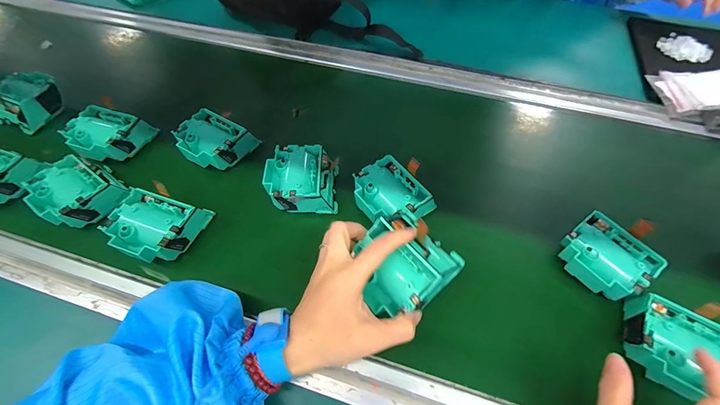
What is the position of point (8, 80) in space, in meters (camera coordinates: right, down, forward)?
(-0.519, -0.180, 0.487)

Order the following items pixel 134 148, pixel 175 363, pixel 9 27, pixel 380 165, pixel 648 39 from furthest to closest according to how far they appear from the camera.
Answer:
pixel 9 27 > pixel 648 39 > pixel 134 148 > pixel 380 165 > pixel 175 363

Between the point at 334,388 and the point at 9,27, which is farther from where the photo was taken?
the point at 9,27

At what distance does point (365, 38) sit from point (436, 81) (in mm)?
142

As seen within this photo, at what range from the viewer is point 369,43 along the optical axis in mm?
554

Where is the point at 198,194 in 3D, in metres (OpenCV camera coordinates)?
(-0.202, -0.010, 0.413)

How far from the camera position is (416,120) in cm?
75.7

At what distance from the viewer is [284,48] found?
0.57 m

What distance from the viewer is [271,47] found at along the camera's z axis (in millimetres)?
571

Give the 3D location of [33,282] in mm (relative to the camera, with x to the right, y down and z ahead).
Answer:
(-336, 82, 340)

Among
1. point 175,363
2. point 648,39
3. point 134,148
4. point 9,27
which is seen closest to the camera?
point 175,363

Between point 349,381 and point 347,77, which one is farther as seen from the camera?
point 347,77

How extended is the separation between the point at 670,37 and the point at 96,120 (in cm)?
90.0

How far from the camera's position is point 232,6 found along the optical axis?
617 mm

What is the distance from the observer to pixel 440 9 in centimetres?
73.5

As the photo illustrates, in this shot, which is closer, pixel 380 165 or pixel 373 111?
pixel 380 165

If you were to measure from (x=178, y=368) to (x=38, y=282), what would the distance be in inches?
9.51

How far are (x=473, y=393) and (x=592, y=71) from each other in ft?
2.54

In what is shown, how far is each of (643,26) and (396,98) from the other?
455mm

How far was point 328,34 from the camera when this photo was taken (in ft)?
1.96

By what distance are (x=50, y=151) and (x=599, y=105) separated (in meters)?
0.79

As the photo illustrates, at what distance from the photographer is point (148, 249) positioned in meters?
0.32

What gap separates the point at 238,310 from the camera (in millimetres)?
284
